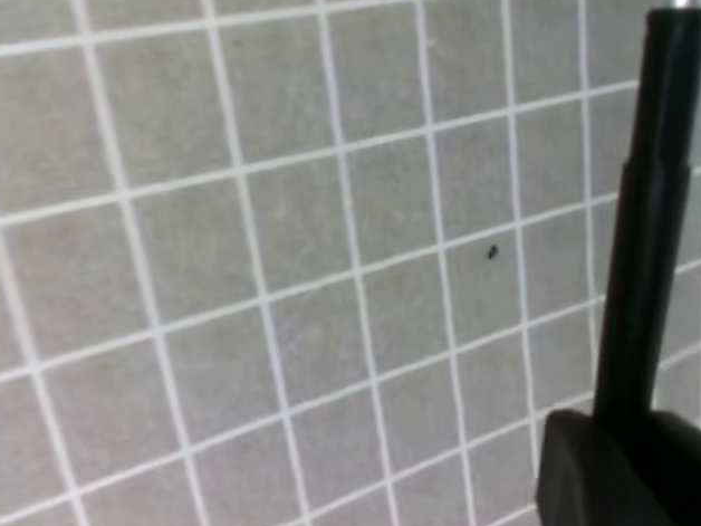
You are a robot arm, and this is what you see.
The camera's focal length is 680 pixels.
Along the depth axis, point <39, 423> lies beyond the pen located at <649, 219> by 5.1 in.
Measured from the camera, the closer of point <411, 305> and point <95, 381> is point <95, 381>.
Point <683, 321> lies at roughly 14.0 in from the camera.
Point <337, 353> lies at roughly 10.5 in from the camera.
The camera sees point <463, 309> at a depth of 11.5 in.
From the lens, point <429, 461> is about 11.8 in away.
The distance separating point <95, 381> and the pen located at <649, 219> is roughly 7.5 in.
